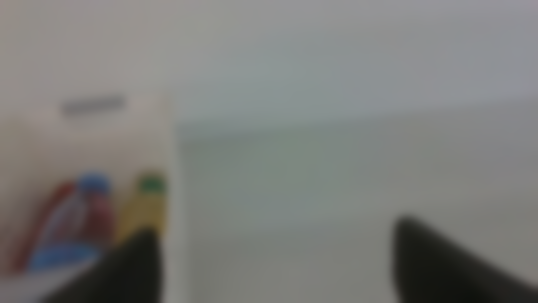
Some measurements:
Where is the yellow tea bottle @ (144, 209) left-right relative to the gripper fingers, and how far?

Should be 13.5 cm to the left.

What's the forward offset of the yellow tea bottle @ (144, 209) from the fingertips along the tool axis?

25.6 cm ahead.

